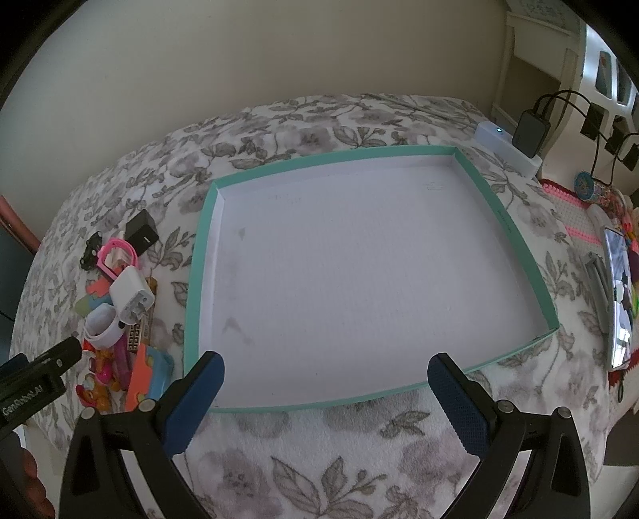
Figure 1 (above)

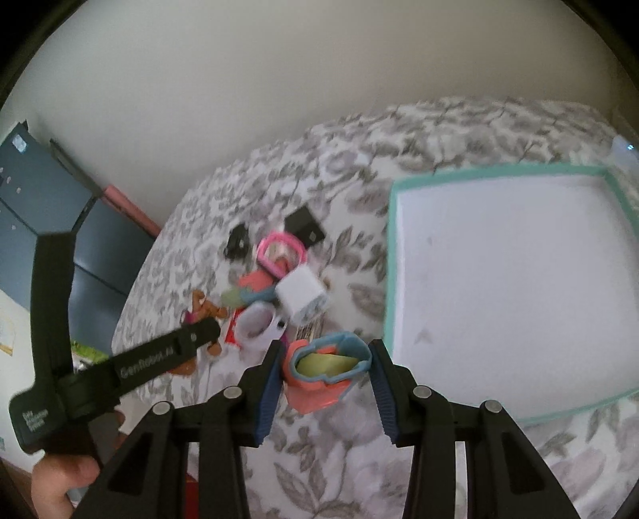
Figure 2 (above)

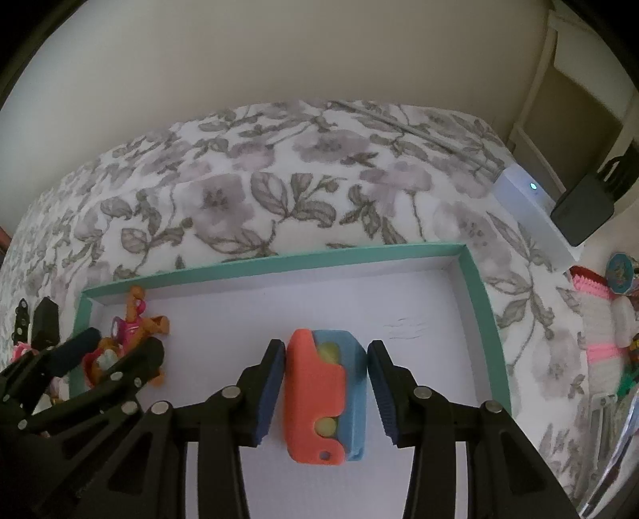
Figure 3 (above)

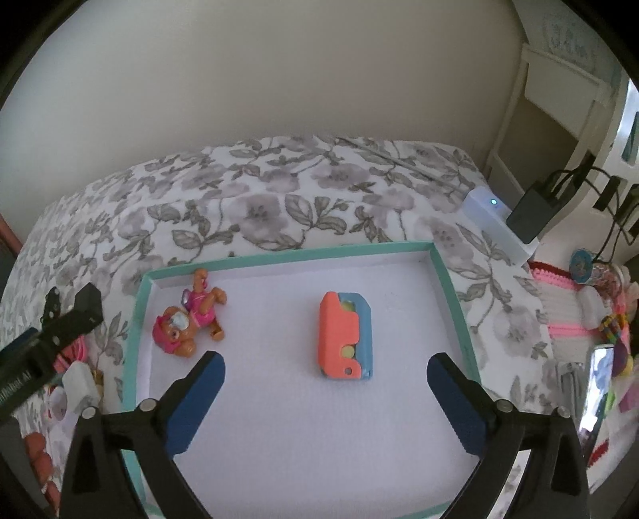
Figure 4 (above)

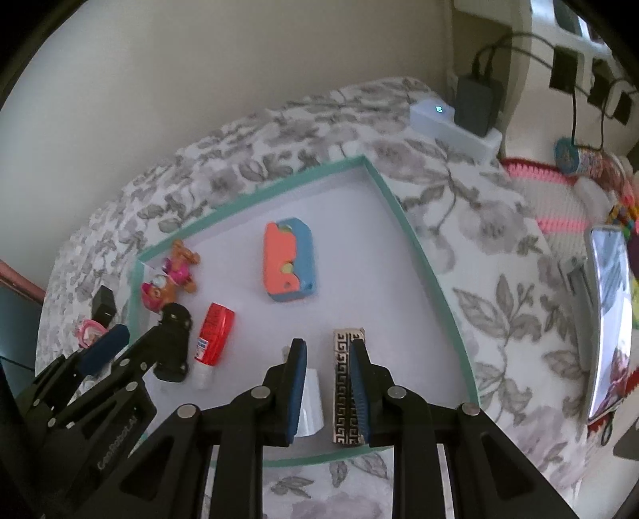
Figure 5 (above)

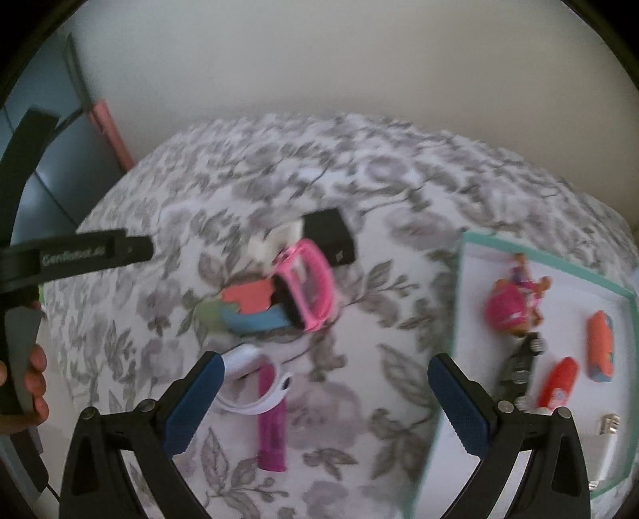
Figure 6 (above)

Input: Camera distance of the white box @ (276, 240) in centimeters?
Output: 21.8 cm.
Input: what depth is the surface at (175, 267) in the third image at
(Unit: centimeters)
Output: 16.6 cm.
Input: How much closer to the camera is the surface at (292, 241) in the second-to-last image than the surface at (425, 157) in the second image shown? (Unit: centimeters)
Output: 8.5 cm.
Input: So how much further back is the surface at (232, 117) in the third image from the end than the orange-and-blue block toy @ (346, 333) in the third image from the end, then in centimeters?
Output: 18.1 cm.
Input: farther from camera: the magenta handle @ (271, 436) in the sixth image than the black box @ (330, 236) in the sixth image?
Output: Nope.
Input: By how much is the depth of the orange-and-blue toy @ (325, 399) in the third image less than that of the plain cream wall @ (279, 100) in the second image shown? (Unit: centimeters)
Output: 38.0 cm.
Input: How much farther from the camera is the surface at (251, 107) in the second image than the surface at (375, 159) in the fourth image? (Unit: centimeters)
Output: 18.8 cm.
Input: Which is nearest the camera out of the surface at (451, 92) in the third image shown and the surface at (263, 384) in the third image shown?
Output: The surface at (263, 384) in the third image shown.
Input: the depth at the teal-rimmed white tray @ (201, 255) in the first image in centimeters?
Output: 20.3 cm.
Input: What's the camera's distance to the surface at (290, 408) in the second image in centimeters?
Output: 21.1 cm.
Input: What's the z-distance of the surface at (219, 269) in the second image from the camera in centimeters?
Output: 38.6 cm.
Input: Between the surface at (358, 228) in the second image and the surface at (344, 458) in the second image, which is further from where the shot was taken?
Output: The surface at (358, 228) in the second image.
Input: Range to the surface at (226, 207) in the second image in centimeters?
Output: 50.3 cm.
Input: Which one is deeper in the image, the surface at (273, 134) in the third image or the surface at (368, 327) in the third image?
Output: The surface at (273, 134) in the third image.
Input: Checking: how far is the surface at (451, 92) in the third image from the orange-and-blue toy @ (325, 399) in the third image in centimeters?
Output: 43.7 cm.
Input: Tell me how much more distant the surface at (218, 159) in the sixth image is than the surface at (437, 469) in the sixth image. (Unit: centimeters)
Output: 26.9 cm.
